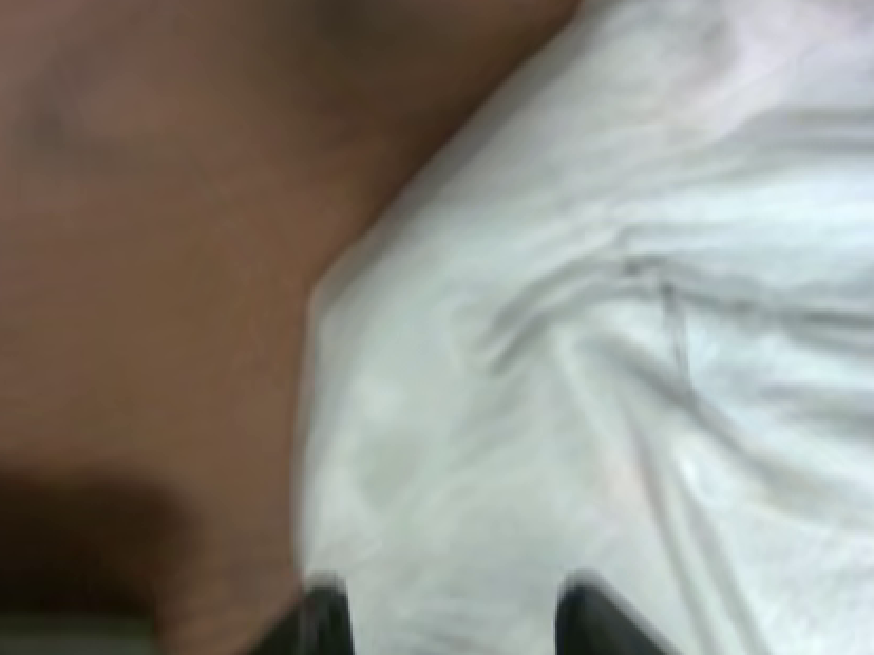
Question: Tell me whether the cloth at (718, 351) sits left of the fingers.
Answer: No.

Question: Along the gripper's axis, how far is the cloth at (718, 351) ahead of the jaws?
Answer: 5.8in more.

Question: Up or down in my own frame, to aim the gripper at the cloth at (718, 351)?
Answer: Move down.

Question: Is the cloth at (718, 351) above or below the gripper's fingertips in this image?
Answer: The cloth at (718, 351) appears above the gripper's fingertips in the image.

